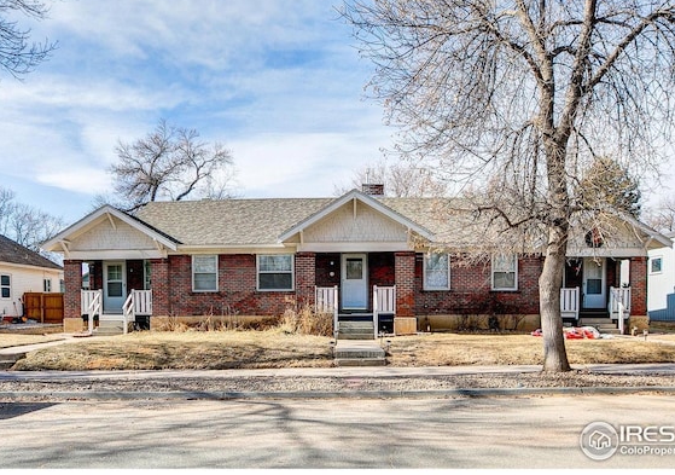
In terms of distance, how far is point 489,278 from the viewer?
66.3 feet

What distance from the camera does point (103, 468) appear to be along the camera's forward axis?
6.03 meters

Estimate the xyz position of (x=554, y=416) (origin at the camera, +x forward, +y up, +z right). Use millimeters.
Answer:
(8295, -2625, 3194)

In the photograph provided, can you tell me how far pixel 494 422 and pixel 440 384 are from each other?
262cm

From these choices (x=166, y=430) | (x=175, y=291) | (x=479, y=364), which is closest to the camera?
(x=166, y=430)

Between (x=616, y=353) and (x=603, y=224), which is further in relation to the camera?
(x=616, y=353)

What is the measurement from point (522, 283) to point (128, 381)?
1407 centimetres

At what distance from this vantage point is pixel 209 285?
20801 mm

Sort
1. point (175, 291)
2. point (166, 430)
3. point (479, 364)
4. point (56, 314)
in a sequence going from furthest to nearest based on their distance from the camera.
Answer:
point (56, 314), point (175, 291), point (479, 364), point (166, 430)

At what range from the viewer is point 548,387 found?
10199 mm

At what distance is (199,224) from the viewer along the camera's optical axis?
2235 centimetres

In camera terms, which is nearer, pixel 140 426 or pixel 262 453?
pixel 262 453

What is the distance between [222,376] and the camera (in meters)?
12.1

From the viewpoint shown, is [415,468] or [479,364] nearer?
[415,468]

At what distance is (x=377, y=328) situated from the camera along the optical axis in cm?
1830

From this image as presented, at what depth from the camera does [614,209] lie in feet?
34.0

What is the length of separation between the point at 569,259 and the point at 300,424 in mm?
15843

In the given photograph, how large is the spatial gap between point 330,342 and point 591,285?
11402 mm

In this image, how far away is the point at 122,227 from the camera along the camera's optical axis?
20.8 meters

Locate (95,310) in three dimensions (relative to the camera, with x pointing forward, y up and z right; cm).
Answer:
(2057, -263, -878)

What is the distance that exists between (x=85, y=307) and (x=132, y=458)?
1602cm

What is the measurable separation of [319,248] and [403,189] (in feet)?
81.8

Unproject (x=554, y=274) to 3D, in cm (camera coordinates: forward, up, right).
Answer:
(1142, -76, 442)
